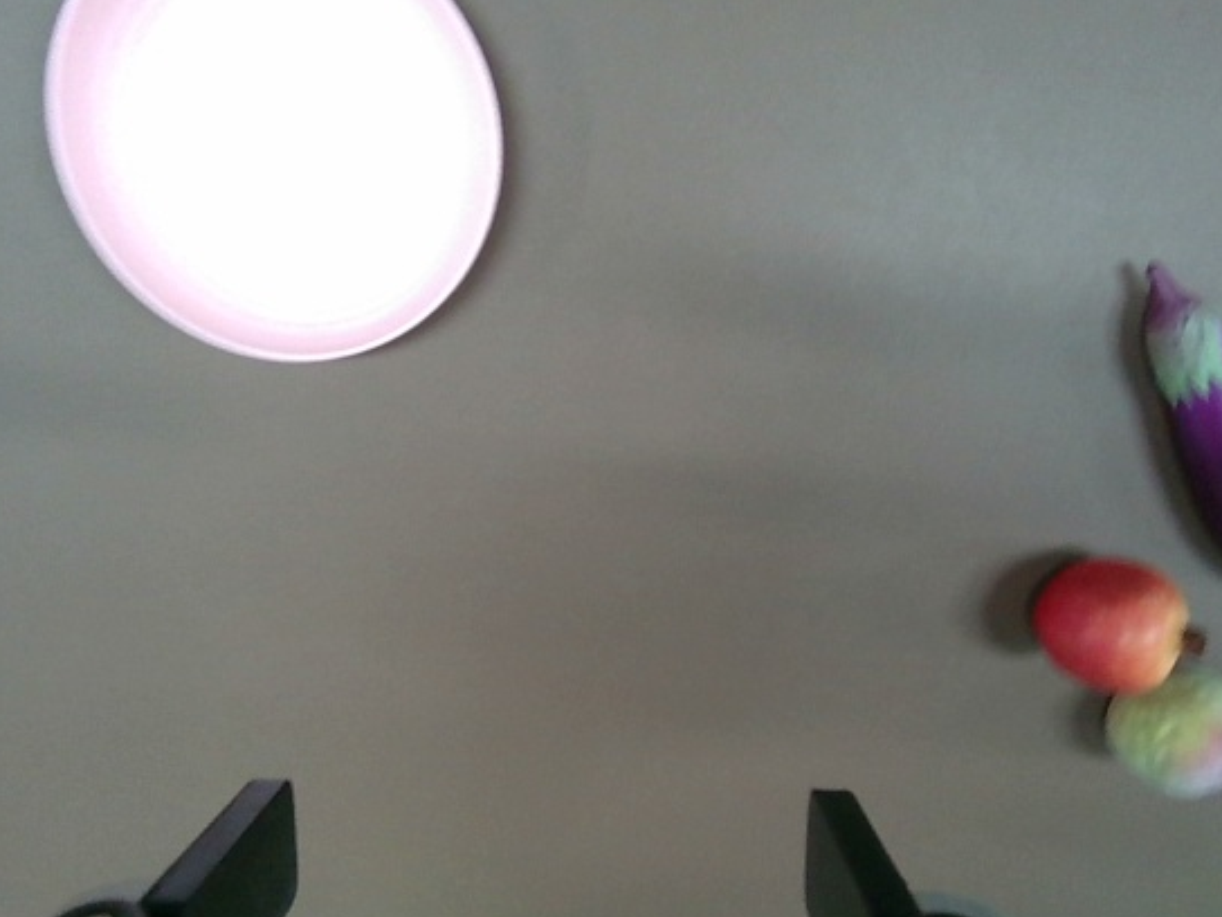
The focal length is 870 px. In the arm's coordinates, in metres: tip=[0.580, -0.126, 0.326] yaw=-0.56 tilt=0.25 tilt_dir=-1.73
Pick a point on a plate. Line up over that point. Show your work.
Plate: pixel (272, 129)
Spot straight below the gripper: (526, 435)
Error right in the image ~ -0.112 m
Error up in the image ~ 0.155 m
Image right, in the arm's axes = (cos(yaw), sin(yaw)) = (cos(-0.56), sin(-0.56)) = (0.847, -0.531)
Image up, in the arm's axes = (-sin(yaw), cos(yaw)) = (0.531, 0.847)
Move = error right * image right + error up * image up = -0.112 * (0.847, -0.531) + 0.155 * (0.531, 0.847) = (-0.013, 0.191) m
Goal = tip + move = (0.580, -0.126) + (-0.013, 0.191) = (0.567, 0.065) m
Length of the move = sqrt((-0.013)**2 + 0.191**2) = 0.191 m
Lined up already (within 0.02 m)? 0.191 >= 0.02, so no
